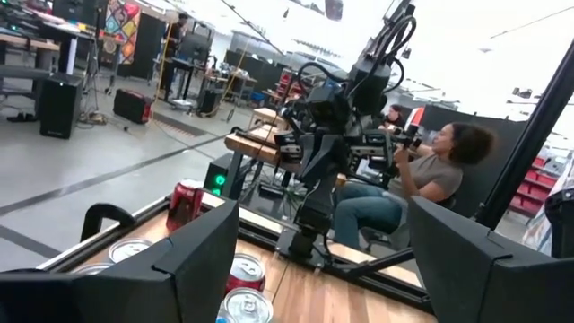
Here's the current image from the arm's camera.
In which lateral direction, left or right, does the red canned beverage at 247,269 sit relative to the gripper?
left
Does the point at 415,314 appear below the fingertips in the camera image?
yes
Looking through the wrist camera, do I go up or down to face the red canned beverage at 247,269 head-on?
down
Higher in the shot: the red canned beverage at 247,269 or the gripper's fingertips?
the gripper's fingertips
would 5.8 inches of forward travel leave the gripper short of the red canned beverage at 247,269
yes
